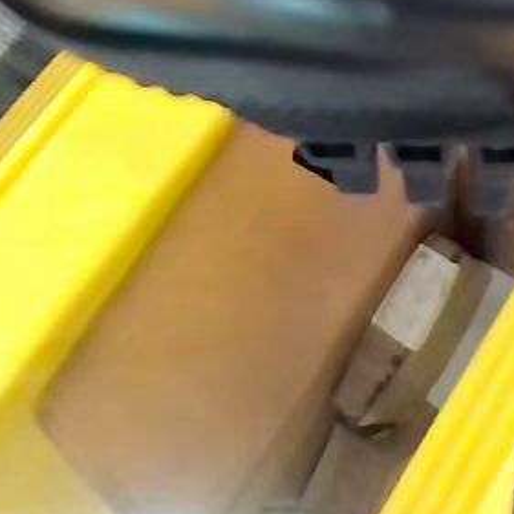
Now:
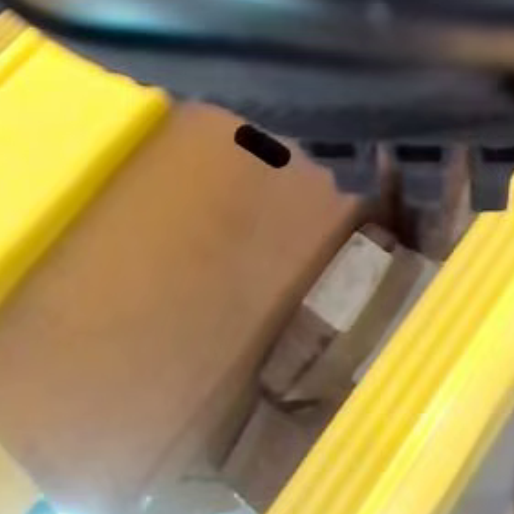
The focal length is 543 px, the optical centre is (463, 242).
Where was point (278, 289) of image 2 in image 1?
[346, 310]
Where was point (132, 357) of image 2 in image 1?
[206, 386]
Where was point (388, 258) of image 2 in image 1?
[455, 270]
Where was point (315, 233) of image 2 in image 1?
[380, 247]
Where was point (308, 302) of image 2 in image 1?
[377, 321]
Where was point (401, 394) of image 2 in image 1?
[495, 418]
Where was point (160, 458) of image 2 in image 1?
[238, 490]
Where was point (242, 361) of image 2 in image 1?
[314, 385]
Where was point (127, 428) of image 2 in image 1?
[204, 460]
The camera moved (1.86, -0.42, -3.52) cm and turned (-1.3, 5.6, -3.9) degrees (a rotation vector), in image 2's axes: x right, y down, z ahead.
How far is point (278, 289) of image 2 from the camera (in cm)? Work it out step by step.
Same point in image 1: (346, 310)
Lens distortion: small
Corrected for the turn = (346, 310) rotated by (1.3, -5.6, 3.9) degrees = (285, 289)
Disparity in x = 285 - 278 = 7 px, too small to triangulate
Depth by eye ~ 54.3 cm
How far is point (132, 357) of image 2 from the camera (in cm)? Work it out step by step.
Same point in image 1: (206, 386)
Lens distortion: small
Corrected for the turn = (206, 386) rotated by (1.3, -5.6, 3.9) degrees = (130, 360)
Disparity in y = 360 - 357 = 3 px, too small to triangulate
Depth by eye ~ 56.0 cm
